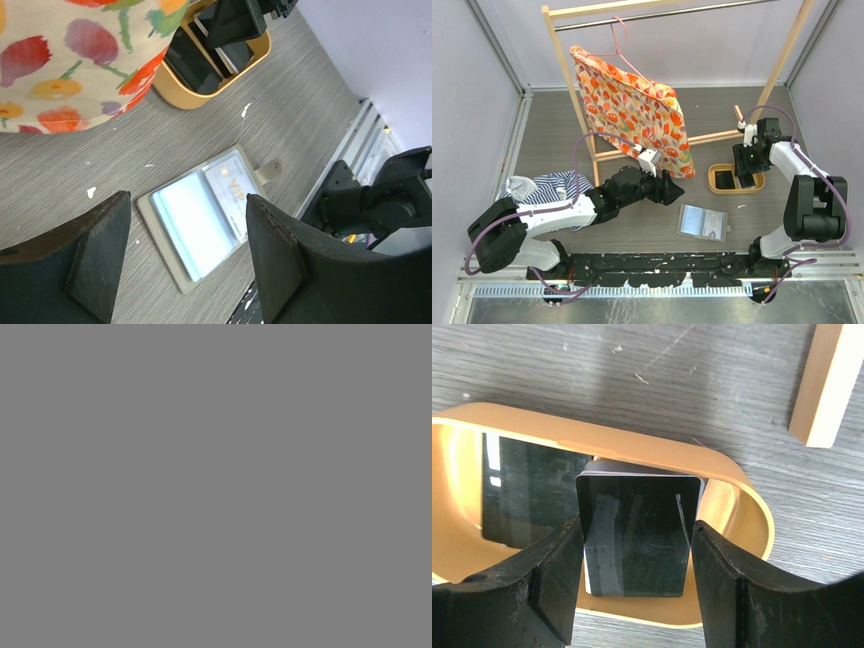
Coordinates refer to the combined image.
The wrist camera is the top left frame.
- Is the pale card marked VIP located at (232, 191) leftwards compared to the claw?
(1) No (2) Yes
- 1
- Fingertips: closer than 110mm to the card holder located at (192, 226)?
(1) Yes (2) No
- 2
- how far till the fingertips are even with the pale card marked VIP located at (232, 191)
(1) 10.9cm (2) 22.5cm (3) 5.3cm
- 1
